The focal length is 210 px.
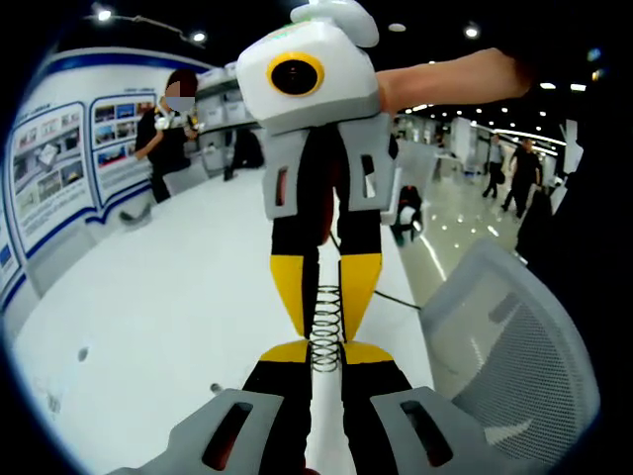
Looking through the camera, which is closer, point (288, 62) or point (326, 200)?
point (288, 62)

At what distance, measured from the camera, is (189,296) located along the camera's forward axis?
0.342 meters

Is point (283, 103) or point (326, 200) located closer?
point (283, 103)

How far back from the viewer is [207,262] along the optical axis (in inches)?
17.40

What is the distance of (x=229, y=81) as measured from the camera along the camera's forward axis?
1.629 metres

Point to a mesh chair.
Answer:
(514, 345)

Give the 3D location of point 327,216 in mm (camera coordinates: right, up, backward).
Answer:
(5, 17, -134)

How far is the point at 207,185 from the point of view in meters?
1.193

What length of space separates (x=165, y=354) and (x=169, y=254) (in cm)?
33.3

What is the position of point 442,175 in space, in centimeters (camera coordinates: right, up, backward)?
(317.1, 172.8, -458.5)

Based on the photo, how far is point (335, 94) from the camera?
0.088m

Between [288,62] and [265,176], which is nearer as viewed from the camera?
[288,62]

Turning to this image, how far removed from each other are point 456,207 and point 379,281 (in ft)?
12.293

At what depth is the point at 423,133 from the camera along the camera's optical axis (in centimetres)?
474.0

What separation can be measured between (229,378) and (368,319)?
0.221 m

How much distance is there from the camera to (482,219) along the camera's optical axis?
2835 mm

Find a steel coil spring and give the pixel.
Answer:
[325, 327]

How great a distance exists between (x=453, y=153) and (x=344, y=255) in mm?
6199

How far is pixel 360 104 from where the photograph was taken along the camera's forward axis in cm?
9.5
